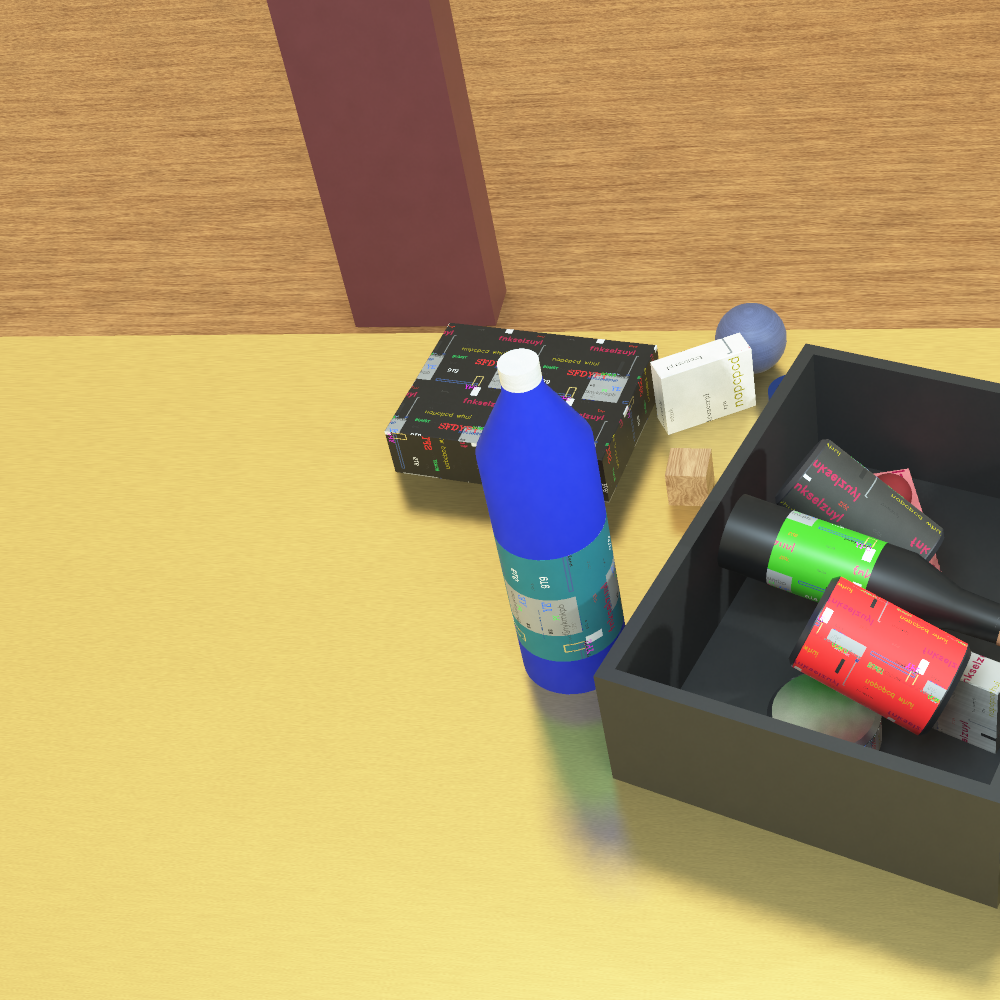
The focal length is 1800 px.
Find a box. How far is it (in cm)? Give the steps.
Position in the image: (703, 383)
Endpoints: (655, 399), (752, 367)
Apparent size = sqrt((752 - 655)^2 + (399 - 367)^2) = 102 px
Actual size: about 9.3 cm
Depth = focal length * actual size / apparent size = 1800 * 9.3 / 102 = 164.1 cm
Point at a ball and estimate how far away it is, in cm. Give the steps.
Position in the image: (756, 333)
Endpoints: (729, 311), (780, 357)
Apparent size = sqrt((780 - 729)^2 + (357 - 311)^2) = 69 px
Actual size: about 6.4 cm
Depth = focal length * actual size / apparent size = 1800 * 6.4 / 69 = 167.0 cm
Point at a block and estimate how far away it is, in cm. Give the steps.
Position in the image: (689, 476)
Endpoints: (690, 448), (690, 505)
Apparent size = 505 - 448 = 57 px
Actual size: about 5.0 cm
Depth = focal length * actual size / apparent size = 1800 * 5.0 / 57 = 157.9 cm
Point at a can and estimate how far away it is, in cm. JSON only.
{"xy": [857, 501], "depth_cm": 139.5}
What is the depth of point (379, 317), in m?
3.273
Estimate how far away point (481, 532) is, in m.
1.609
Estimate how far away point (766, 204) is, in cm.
337.7
